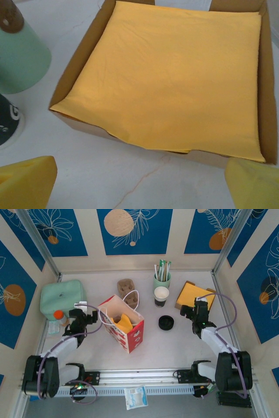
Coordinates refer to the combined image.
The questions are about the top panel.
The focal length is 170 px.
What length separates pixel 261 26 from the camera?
20.9 cm

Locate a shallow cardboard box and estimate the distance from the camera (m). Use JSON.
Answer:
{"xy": [74, 74], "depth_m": 0.200}

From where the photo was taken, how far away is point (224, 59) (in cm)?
19.8

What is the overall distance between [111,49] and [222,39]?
139mm

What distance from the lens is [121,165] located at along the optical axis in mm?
193

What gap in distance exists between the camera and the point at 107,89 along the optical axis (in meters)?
0.19

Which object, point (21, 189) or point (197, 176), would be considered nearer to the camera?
point (21, 189)

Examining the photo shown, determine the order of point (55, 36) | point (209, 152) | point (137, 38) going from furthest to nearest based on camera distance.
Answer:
point (55, 36) → point (137, 38) → point (209, 152)

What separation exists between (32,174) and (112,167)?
126mm

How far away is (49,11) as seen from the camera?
339 mm

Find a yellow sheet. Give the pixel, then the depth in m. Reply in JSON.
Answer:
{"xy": [174, 74], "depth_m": 0.194}

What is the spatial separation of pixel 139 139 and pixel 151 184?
5.4 centimetres

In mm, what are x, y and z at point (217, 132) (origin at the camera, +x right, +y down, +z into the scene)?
(72, 26, 156)

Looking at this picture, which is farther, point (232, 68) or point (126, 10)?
point (126, 10)

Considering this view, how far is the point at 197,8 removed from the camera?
0.987 ft

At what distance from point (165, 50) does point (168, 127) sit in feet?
0.34

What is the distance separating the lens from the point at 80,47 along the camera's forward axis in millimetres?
205

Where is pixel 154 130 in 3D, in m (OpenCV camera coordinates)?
(0.016, 0.025, 0.168)

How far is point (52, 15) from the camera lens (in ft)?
1.09
